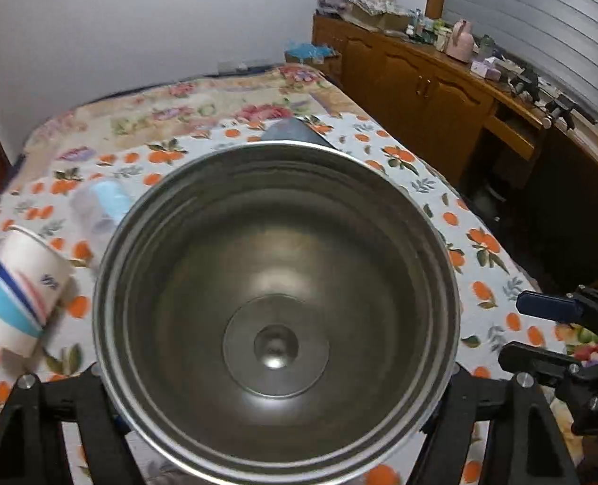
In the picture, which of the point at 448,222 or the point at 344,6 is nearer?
the point at 448,222

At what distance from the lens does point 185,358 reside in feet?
0.325

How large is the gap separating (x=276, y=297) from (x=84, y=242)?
0.706ft

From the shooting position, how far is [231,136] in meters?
0.348

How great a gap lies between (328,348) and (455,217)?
26.0cm

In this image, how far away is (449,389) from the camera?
72 millimetres

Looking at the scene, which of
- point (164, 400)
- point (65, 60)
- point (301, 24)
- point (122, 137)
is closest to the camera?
point (164, 400)

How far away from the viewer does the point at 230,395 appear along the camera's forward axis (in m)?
0.098

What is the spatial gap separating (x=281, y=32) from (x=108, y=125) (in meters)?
1.616

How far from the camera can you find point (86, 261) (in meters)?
0.206

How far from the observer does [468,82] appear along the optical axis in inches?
39.72

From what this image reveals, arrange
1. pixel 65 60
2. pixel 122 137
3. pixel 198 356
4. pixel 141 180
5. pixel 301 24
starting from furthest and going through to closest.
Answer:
1. pixel 301 24
2. pixel 65 60
3. pixel 122 137
4. pixel 141 180
5. pixel 198 356

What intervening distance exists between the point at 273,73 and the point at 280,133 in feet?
3.946

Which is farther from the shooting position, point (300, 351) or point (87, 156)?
point (87, 156)

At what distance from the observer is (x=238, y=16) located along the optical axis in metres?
1.553

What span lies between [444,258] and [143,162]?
0.328m

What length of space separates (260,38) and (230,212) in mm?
2250

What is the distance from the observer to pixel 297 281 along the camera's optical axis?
121 millimetres

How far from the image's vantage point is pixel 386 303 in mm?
111

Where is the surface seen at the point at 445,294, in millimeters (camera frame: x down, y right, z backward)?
(19, 52, -92)

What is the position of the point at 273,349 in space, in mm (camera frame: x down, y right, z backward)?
(43, -10, -111)

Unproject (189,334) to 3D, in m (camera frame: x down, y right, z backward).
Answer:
(0.037, -0.043, -0.105)

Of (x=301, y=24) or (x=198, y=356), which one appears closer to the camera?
(x=198, y=356)
